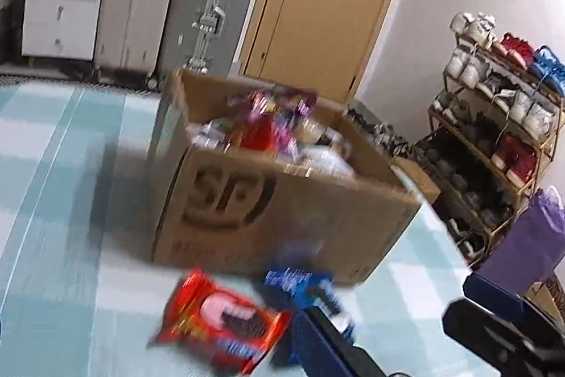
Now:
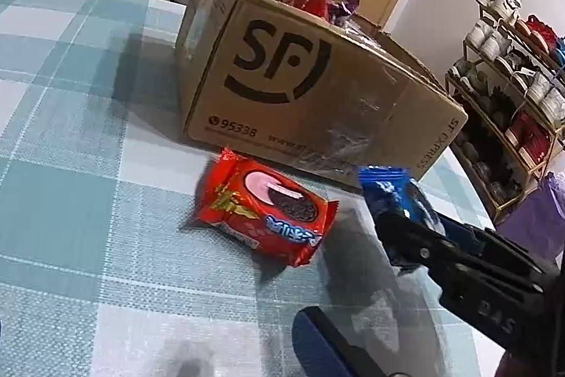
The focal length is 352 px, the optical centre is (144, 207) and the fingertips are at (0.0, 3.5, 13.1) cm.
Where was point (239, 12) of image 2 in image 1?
[187, 162]
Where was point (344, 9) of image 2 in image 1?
[301, 111]
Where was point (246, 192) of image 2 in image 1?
[202, 318]
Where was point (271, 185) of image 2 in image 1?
[224, 308]
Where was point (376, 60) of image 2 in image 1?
[319, 184]
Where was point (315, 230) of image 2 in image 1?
[261, 346]
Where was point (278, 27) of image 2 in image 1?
[224, 169]
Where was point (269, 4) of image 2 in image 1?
[215, 152]
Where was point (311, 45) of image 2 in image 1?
[256, 179]
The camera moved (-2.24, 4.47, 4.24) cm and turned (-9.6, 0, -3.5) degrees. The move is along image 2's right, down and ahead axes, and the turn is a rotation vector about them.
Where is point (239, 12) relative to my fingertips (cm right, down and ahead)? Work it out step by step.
Match in image 1: (187, 162)
Lens distortion: too large to triangulate
Estimated depth ≈ 16.4 cm
Right of the camera ≈ 5.1 cm
Down from the camera ≈ -10.5 cm
From the fingertips = (right, down, depth) - fingertips = (5.1, -10.5, 16.4) - (0.0, 3.5, 13.1) = (5.1, -14.0, 3.3) cm
Is that point where the fingertips would close? no
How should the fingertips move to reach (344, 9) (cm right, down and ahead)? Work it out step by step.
Match in image 1: (301, 111)
Lens distortion: too large to triangulate
Estimated depth ≈ 21.5 cm
Right of the camera ≈ 16.1 cm
Down from the camera ≈ -15.8 cm
From the fingertips = (right, down, depth) - fingertips = (16.1, -15.8, 21.5) - (0.0, 3.5, 13.1) = (16.1, -19.3, 8.4) cm
Is that point where the fingertips would close? no
